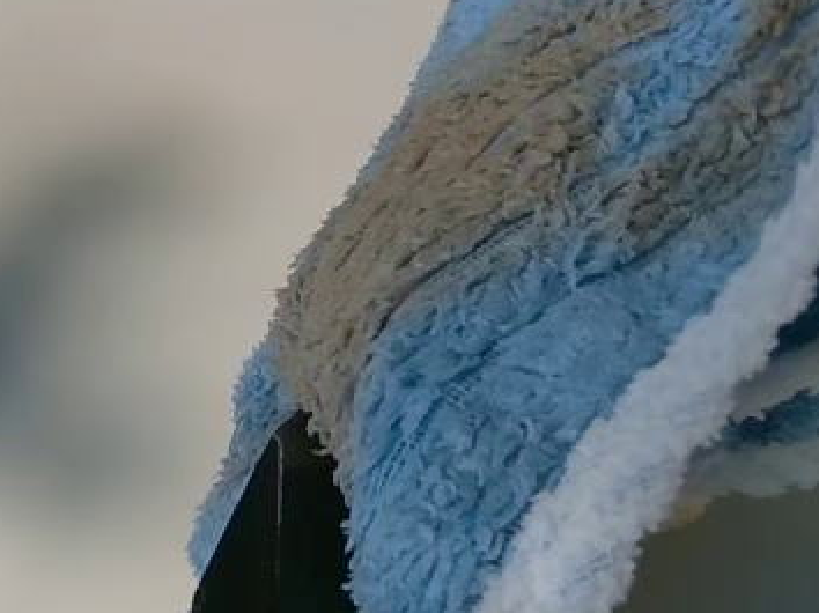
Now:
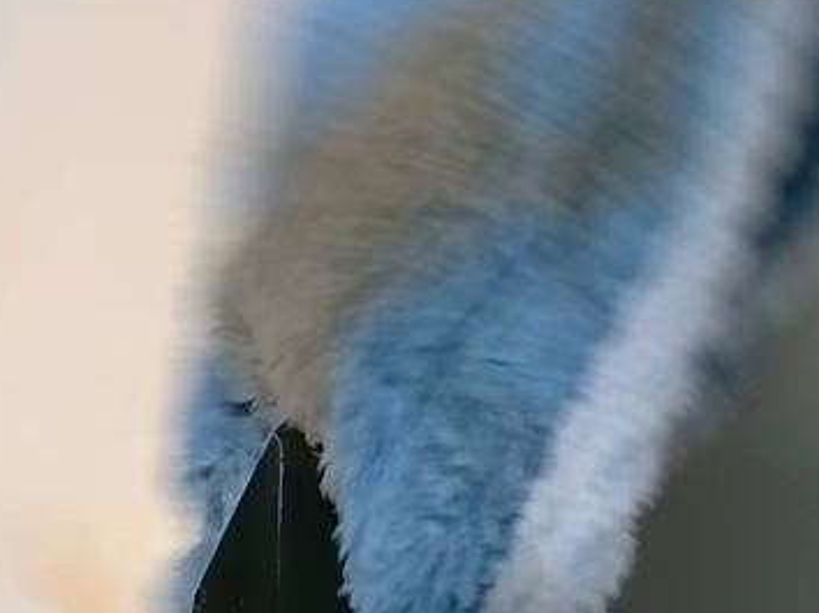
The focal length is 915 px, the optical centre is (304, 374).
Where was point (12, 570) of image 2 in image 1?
out of view
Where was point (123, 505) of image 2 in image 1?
out of view
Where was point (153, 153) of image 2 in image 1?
out of view
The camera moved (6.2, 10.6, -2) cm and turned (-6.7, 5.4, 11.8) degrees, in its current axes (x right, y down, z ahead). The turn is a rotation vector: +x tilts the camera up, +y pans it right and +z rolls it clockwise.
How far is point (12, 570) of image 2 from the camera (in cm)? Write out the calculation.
Same point in image 1: out of view, so can't triangulate
Estimated depth ≈ 24.0 cm
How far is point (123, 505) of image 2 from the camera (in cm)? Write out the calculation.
Same point in image 1: out of view, so can't triangulate
Estimated depth ≈ 22.6 cm
